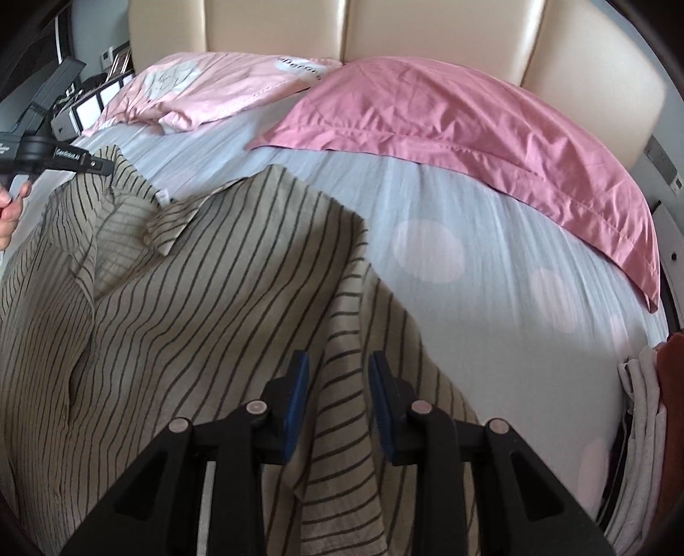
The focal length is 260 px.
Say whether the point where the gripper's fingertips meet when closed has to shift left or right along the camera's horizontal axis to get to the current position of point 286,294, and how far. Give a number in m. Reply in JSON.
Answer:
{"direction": "left", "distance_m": 0.037}

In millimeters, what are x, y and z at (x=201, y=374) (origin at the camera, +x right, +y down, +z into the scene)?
(-88, 55, 147)

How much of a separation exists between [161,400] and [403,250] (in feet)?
0.724

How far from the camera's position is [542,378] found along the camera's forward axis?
161 mm

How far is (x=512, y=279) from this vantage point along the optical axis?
0.212 metres

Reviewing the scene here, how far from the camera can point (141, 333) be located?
16.0 centimetres

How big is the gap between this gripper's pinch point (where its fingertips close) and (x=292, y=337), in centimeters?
4.5

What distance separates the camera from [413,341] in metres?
0.153

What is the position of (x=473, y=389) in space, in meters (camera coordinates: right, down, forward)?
(0.095, 0.071, 0.159)

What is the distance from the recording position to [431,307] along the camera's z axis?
19.2 cm

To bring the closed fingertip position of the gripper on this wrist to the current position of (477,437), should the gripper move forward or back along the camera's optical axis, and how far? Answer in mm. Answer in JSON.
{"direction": "back", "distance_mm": 65}

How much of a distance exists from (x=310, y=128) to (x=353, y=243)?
21.8 cm

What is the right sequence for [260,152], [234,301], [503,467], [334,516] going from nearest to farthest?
[503,467]
[334,516]
[234,301]
[260,152]

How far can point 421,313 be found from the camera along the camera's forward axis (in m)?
0.189

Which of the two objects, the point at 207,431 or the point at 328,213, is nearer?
the point at 207,431

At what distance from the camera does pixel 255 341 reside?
160mm

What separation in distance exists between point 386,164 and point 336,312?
0.221 meters

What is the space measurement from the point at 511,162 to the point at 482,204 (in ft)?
0.294

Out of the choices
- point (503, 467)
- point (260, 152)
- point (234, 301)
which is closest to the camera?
point (503, 467)

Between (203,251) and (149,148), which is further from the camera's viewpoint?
(149,148)

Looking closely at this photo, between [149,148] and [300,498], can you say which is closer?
[300,498]

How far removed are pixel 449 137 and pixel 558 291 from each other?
0.234 metres

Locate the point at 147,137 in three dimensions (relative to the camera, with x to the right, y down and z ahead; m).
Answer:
(-0.367, -0.291, 0.346)

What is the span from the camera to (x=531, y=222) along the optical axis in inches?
10.37

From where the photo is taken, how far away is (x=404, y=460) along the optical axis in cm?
6.5

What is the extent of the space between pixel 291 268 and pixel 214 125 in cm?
35.7

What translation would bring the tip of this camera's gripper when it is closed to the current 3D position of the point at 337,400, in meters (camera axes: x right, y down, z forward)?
(-0.002, 0.023, 0.002)
